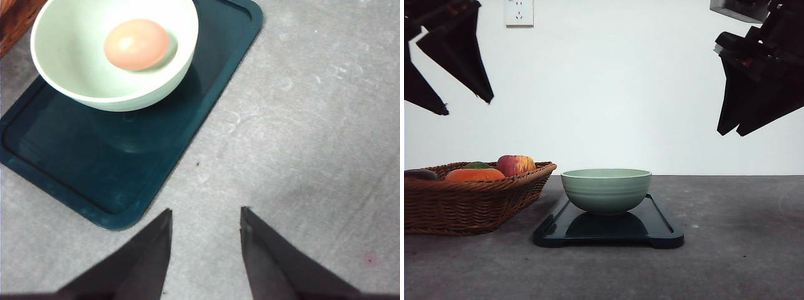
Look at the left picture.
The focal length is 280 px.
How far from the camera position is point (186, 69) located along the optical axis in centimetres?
23.2

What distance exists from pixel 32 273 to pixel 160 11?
0.252 meters

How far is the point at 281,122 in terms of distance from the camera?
265 millimetres

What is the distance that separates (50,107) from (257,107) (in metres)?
0.198

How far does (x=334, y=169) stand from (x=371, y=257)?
74 millimetres

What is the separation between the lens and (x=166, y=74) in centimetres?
27.1

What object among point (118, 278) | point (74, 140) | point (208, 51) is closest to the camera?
point (118, 278)

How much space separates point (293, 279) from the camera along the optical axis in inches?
2.85

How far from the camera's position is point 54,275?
0.225m

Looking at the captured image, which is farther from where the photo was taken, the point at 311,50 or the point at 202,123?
the point at 311,50

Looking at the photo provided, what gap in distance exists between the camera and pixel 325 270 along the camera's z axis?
0.252 feet

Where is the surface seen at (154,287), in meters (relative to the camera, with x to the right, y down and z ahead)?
(-0.017, 0.046, 0.094)

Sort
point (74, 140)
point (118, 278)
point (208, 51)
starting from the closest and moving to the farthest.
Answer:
point (118, 278)
point (74, 140)
point (208, 51)

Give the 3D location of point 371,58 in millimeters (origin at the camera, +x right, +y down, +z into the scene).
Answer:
(166, -90, 284)

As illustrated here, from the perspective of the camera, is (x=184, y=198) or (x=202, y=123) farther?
(x=202, y=123)

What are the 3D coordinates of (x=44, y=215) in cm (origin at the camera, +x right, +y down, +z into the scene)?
(-13.7, 5.6, 24.1)

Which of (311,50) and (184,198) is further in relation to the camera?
(311,50)

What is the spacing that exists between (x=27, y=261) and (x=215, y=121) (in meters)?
0.196

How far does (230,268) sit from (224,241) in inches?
0.81

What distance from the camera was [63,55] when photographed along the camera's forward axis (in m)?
0.251

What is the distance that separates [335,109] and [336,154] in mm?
44

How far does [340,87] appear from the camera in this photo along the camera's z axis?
275 mm

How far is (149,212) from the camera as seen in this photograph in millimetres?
240
